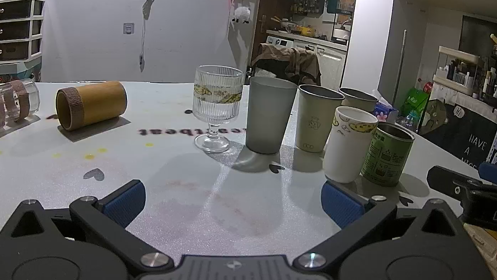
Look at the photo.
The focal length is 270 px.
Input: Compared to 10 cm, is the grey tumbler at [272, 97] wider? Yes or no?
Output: No
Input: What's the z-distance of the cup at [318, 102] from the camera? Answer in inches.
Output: Approx. 16.1 in
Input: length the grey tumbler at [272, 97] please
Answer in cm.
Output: Approx. 12.7 cm
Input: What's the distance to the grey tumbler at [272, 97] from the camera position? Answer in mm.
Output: Approx. 385 mm
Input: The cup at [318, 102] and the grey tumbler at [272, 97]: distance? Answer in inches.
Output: Approx. 3.2 in
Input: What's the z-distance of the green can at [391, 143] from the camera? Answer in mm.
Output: Approx. 341 mm
